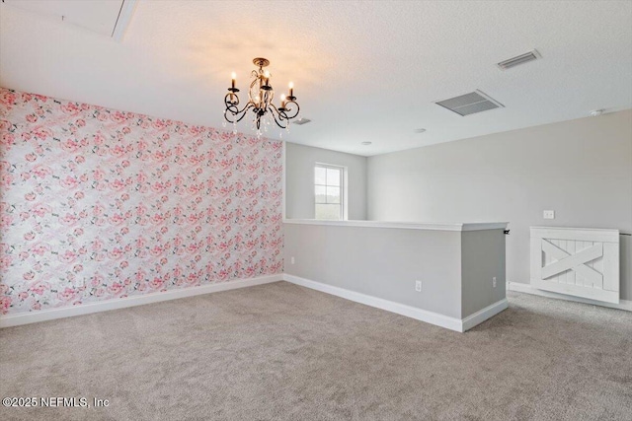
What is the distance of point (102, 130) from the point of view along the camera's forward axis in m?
3.82

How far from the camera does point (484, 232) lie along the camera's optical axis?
3467 millimetres

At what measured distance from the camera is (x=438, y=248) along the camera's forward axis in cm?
329

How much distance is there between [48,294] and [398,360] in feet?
12.5

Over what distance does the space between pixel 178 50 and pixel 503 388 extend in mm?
3443

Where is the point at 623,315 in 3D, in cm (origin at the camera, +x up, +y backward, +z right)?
(-121, -360, 357)

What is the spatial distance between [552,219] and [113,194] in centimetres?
596

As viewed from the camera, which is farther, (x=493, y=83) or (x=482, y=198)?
(x=482, y=198)

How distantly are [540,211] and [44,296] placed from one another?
6.48 m

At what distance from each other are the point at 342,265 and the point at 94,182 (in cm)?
333

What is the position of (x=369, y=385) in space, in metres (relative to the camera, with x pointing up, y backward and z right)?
(-1.20, -2.12, 0.37)

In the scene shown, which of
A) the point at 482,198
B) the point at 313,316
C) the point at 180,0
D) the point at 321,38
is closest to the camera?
the point at 180,0

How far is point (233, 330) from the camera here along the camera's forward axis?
3148 millimetres

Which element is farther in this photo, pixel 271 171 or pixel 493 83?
pixel 271 171

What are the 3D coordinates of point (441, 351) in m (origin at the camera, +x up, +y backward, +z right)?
(-1.20, -2.64, 1.07)

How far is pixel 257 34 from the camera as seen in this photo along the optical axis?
2230mm

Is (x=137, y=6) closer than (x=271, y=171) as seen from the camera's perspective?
Yes

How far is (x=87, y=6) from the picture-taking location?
6.36 ft

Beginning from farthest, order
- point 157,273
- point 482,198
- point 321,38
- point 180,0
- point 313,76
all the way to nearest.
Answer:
point 482,198 → point 157,273 → point 313,76 → point 321,38 → point 180,0

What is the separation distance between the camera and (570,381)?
2189mm

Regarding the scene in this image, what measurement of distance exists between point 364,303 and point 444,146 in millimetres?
3333

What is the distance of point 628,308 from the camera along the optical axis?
148 inches

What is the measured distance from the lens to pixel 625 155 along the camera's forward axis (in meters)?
3.86
